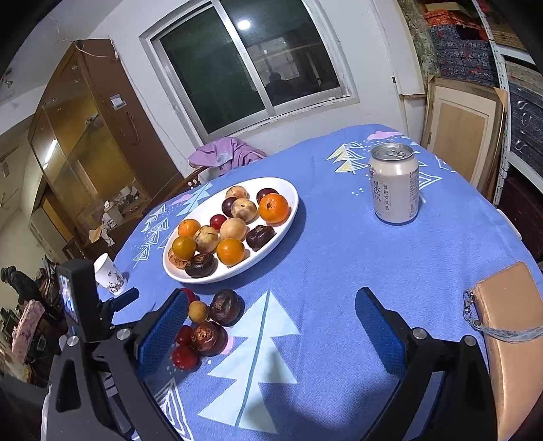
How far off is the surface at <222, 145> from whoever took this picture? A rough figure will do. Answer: 108 cm from the camera.
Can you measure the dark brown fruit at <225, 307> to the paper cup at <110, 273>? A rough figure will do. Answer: My estimate is 33 cm.
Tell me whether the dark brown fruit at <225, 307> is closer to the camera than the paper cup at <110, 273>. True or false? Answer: true
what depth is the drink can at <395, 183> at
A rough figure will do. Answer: Its depth is about 20 cm.
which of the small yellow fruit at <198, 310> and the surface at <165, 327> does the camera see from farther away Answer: The small yellow fruit at <198, 310> is more distant.
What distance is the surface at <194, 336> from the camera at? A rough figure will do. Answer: Depth: 20 cm.
